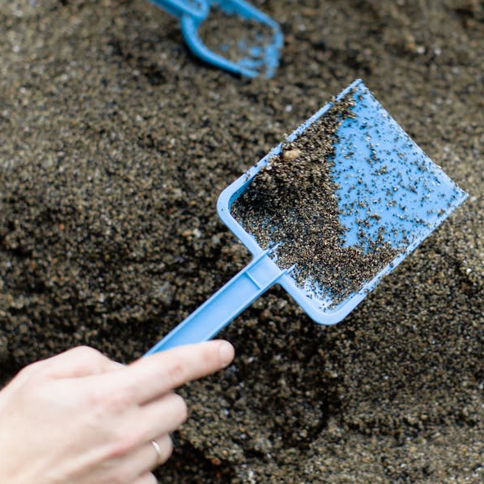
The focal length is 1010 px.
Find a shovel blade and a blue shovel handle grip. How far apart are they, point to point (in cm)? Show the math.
Shovel blade: pixel (361, 204), depth ≈ 60.1 cm
Blue shovel handle grip: pixel (223, 304), depth ≈ 57.1 cm
Gap across the image ≈ 9.9 cm
Depth gap = 60.1 - 57.1 = 3.0 cm
Distance = √(gap across the image² + depth gap²) = √(9.9² + 3.0²) = 10.3 cm
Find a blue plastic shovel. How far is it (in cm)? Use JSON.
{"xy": [364, 213], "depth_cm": 59.9}
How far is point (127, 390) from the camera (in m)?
0.508
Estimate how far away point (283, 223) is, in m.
0.594
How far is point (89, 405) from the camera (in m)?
0.506
